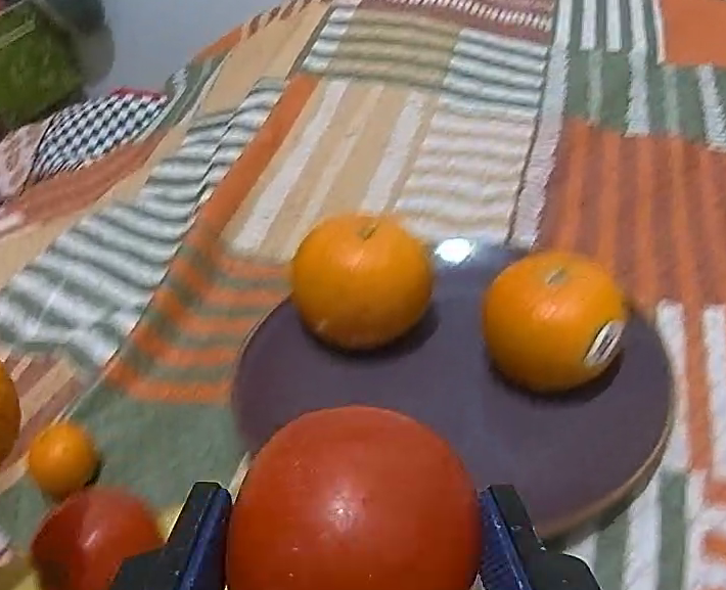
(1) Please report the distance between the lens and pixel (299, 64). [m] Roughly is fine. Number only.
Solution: 0.50
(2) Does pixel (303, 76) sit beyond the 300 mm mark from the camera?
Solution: yes
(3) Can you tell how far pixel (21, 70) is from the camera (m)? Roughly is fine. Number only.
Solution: 1.33
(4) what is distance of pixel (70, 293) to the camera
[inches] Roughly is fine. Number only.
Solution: 15
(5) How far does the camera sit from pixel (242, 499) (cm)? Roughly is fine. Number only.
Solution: 10
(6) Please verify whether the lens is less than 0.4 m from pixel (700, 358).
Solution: yes
